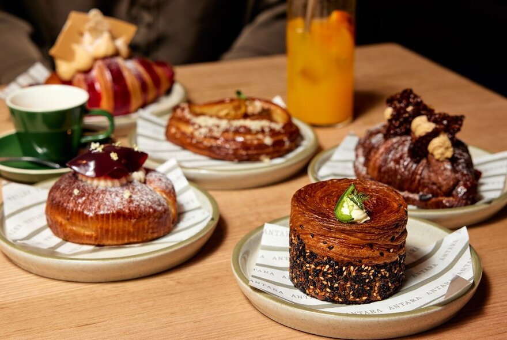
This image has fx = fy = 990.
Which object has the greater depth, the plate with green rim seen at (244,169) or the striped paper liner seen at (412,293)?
the plate with green rim
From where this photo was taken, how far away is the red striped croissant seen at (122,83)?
1007 mm
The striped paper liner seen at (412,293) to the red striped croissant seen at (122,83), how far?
438 mm
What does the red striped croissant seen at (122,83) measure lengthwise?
130 mm
